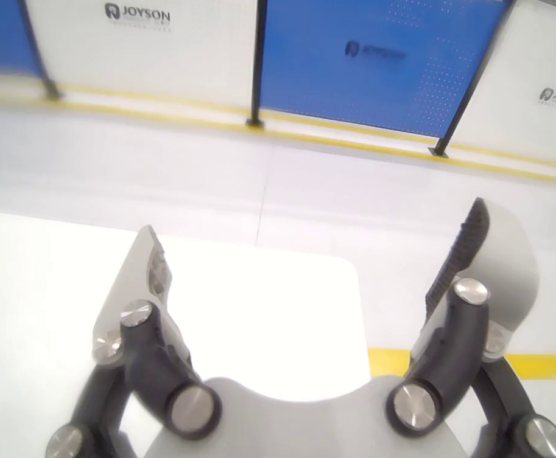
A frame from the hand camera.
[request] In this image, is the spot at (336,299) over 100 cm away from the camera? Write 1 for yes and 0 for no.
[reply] 0
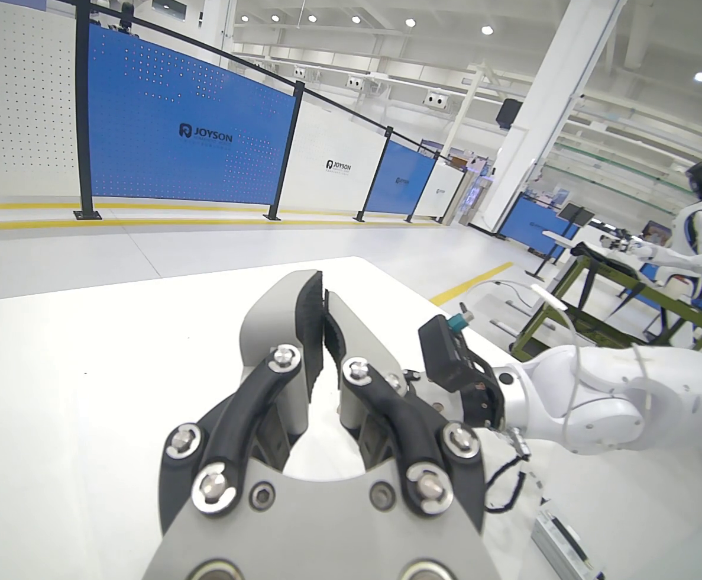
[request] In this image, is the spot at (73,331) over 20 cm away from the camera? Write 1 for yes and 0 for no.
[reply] 1
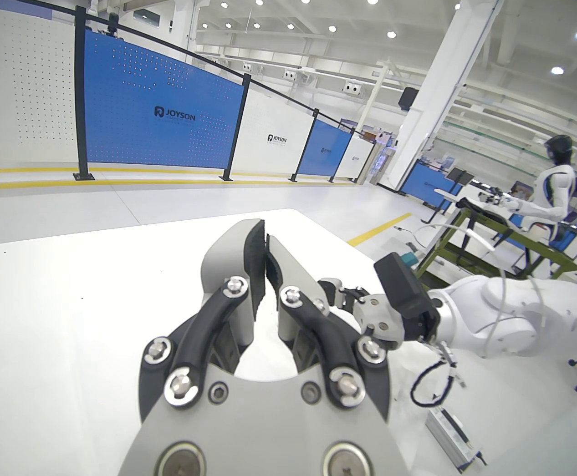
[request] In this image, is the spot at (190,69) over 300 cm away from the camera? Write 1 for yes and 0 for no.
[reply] 0
